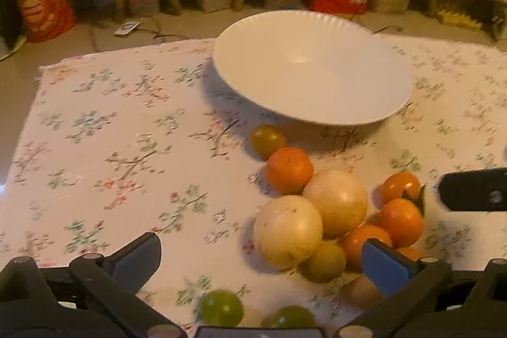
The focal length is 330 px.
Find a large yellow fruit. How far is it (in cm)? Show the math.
Location: (288, 224)
Endpoints: (258, 249), (317, 211)
Apparent span = √((317 - 258)² + (249 - 211)²) = 70 px
Real span ≈ 4.6 cm
Distance = focal length · real span / apparent span = 330 · 4.6 / 70 = 21.7 cm
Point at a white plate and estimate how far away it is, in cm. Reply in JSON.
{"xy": [300, 64], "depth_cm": 37.2}
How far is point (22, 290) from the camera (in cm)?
7.1
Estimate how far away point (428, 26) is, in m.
1.175
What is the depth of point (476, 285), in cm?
7.1
